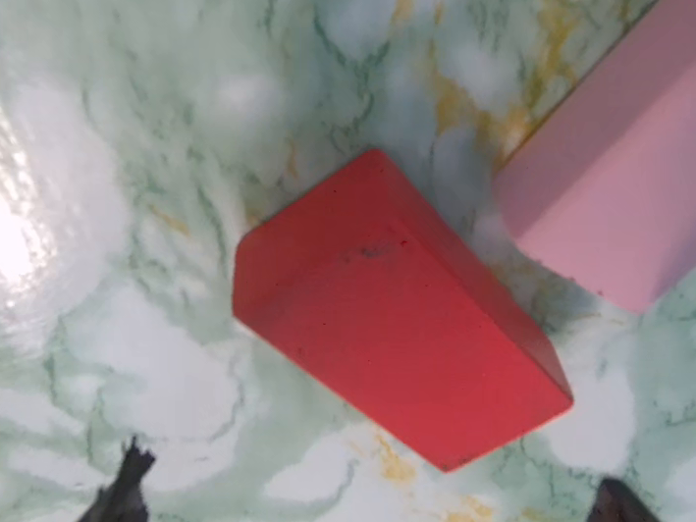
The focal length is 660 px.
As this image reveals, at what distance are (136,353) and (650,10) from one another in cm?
10.2

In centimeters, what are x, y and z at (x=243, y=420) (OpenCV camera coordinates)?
(-2.1, 3.0, 14.4)

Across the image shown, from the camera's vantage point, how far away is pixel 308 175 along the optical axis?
0.336ft

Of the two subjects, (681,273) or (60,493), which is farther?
(60,493)

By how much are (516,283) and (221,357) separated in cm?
5.7

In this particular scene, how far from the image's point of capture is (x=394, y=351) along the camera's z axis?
110 mm

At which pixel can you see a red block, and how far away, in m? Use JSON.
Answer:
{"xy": [391, 311], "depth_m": 0.103}

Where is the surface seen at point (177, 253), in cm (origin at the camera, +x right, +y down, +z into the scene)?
(-2.8, -0.2, 11.1)

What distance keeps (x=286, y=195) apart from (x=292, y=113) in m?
0.01

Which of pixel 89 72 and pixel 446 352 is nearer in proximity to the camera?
pixel 89 72

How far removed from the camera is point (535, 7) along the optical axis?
0.285 feet

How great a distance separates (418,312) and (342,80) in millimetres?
36

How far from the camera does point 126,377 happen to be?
131 millimetres

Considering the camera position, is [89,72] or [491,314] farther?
[491,314]

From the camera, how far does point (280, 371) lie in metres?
0.14

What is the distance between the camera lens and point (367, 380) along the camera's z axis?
0.377ft

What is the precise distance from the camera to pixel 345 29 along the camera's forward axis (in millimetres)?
86

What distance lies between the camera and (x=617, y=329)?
0.456 ft
